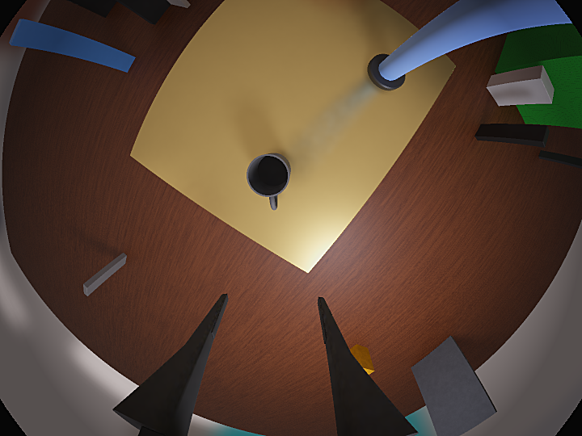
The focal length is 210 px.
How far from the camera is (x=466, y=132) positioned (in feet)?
3.233

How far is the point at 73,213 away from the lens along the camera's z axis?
1233 mm

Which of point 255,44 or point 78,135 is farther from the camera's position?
point 78,135

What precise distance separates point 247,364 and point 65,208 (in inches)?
92.94

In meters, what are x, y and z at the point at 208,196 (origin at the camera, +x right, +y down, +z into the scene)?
(-0.196, -0.051, 0.482)

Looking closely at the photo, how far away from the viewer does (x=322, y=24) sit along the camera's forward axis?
0.343m

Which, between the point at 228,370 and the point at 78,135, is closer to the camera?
the point at 78,135

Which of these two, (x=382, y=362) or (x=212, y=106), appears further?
(x=382, y=362)

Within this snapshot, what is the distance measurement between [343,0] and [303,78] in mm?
264

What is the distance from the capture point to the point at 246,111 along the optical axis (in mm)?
419

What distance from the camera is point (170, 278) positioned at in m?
1.374

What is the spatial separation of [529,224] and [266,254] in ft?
8.456

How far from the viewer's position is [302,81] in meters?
0.395

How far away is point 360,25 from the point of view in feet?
1.109

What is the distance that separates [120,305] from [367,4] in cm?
268.4

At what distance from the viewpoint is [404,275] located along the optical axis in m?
1.321

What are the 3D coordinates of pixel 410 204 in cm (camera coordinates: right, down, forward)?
(72.6, -8.1, 115.8)
